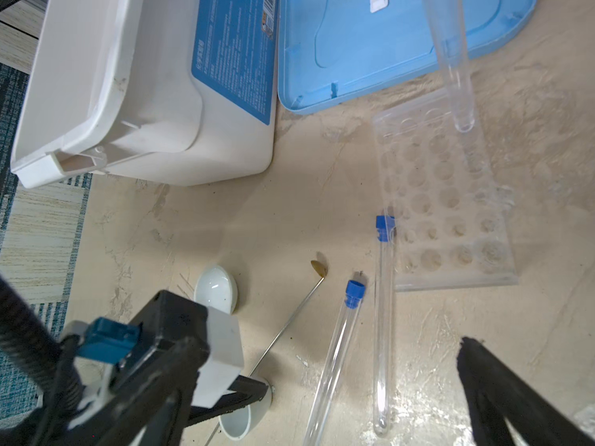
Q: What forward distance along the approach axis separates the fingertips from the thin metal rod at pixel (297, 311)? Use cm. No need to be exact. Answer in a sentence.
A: Only counting the approach direction, the thin metal rod at pixel (297, 311) is forward of the fingertip plane by 14 centimetres.
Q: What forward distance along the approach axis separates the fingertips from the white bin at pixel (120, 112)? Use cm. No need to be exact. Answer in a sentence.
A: Only counting the approach direction, the white bin at pixel (120, 112) is forward of the fingertip plane by 12 centimetres.
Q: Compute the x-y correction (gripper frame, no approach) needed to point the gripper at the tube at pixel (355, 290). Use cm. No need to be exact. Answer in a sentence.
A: In the gripper frame, pointing the fingers straight at the tube at pixel (355, 290) calls for a shift of 3 centimetres to the right and 8 centimetres down.
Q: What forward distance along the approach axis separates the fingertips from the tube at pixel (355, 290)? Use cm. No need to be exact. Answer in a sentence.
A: Only counting the approach direction, the tube at pixel (355, 290) is forward of the fingertip plane by 11 centimetres.
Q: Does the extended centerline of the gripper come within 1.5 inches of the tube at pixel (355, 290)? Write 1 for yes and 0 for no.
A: 0
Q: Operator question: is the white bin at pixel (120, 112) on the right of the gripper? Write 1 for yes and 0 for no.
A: 0
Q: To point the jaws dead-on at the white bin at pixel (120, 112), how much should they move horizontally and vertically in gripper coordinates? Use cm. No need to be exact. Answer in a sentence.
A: To center the white bin at pixel (120, 112) on the tool axis, the gripper moves 13 centimetres to the left and 6 centimetres up.
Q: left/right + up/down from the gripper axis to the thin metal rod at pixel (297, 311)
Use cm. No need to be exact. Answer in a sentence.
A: The alignment correction needed for the thin metal rod at pixel (297, 311) in the tool frame is 3 centimetres to the left and 12 centimetres down.
